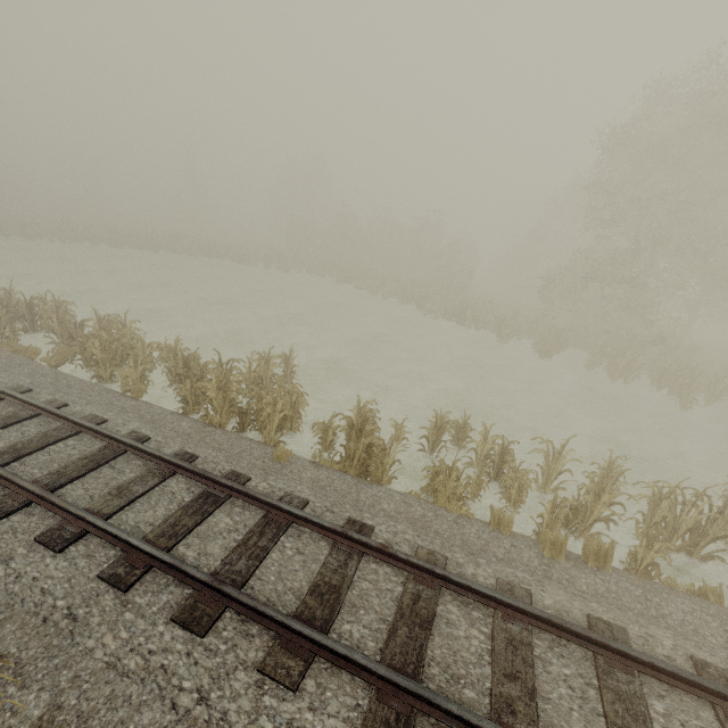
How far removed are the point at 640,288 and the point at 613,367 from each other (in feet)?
13.5

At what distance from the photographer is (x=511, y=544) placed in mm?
6332

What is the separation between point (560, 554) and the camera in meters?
6.15

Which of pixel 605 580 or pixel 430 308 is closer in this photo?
pixel 605 580

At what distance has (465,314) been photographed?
79.4 ft

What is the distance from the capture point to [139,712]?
3.64 metres

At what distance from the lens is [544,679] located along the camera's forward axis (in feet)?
14.0

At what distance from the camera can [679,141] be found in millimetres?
18953

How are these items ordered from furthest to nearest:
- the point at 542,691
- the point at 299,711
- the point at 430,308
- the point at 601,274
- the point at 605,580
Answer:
1. the point at 430,308
2. the point at 601,274
3. the point at 605,580
4. the point at 542,691
5. the point at 299,711

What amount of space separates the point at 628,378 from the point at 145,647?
19980 mm

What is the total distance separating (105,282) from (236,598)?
26385 mm

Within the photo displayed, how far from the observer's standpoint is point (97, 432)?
723 centimetres

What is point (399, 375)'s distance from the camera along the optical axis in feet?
50.6

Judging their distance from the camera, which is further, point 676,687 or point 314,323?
point 314,323

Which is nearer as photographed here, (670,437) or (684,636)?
(684,636)

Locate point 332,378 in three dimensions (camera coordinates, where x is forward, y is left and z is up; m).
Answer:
(14.38, 1.24, -0.56)

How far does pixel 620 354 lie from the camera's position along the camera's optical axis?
55.2 feet

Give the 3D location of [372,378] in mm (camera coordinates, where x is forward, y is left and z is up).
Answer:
(14867, -348, -581)

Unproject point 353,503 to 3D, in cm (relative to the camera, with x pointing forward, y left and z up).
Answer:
(668, 20, -256)

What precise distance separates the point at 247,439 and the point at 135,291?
64.6ft

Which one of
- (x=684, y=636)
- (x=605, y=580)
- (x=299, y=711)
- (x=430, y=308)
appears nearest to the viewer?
(x=299, y=711)

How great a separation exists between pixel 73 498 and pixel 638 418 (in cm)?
1752
